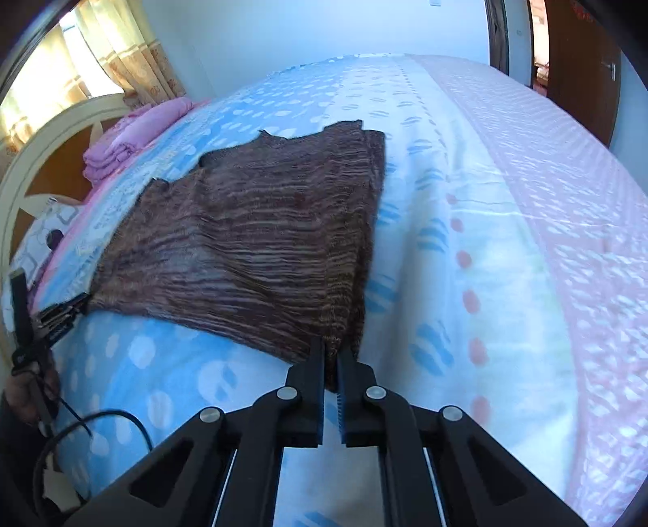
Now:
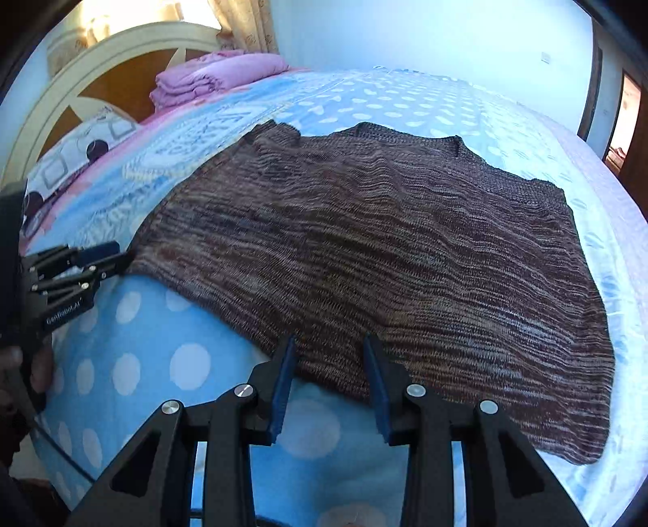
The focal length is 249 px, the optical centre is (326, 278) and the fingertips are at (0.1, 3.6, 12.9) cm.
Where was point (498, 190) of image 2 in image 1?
[285, 158]
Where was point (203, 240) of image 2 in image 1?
[118, 277]
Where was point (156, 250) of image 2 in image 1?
[100, 293]
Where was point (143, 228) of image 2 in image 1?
[91, 283]
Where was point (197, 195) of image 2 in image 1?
[113, 251]
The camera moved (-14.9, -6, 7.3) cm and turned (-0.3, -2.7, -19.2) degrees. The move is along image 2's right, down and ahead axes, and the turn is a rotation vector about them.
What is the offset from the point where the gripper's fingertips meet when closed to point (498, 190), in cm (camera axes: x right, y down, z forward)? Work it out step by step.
Match in image 1: (285, 158)
Lens distortion: too large to triangulate
Depth ≈ 18.1 cm
Right of the camera ≈ 16.1 cm
Down from the camera ≈ -8.3 cm
From the fingertips = (right, down, depth) - fingertips = (16.1, -8.3, 18.1) - (0.1, 3.6, 12.9) = (16.0, -11.9, 5.2) cm
Would the fingertips close on that exact spot? no
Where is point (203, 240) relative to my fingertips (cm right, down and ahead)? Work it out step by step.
Match in image 1: (118, 277)
Lens distortion: too large to triangulate
Depth ≈ 17.8 cm
Right of the camera ≈ -9.7 cm
Down from the camera ≈ -3.0 cm
From the fingertips = (right, down, depth) - fingertips = (-9.7, -3.0, 17.8) - (0.1, 3.6, 12.9) = (-9.8, -6.6, 4.9) cm
Would the fingertips close on that exact spot? no
